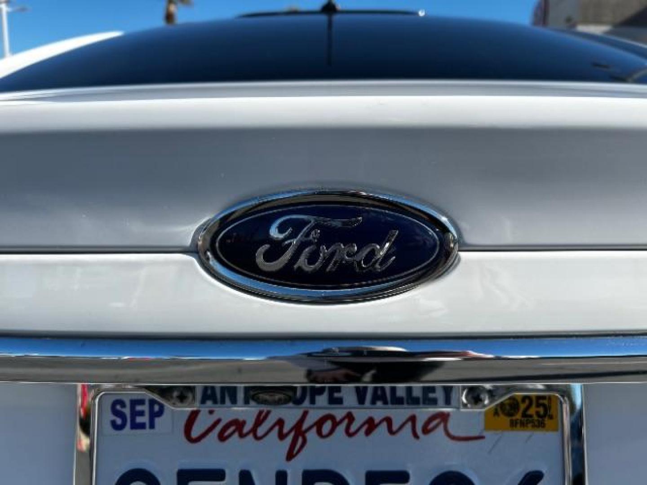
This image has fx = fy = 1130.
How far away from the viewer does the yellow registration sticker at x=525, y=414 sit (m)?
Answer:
about 0.674 meters
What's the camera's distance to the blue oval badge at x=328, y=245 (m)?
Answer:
about 0.662 meters
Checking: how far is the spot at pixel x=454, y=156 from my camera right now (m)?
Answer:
about 0.657 meters
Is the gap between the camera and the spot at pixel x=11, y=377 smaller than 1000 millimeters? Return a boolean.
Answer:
true
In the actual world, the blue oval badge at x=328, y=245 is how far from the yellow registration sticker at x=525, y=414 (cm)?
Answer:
about 15.5 centimeters
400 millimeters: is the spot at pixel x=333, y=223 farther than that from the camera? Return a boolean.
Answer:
true
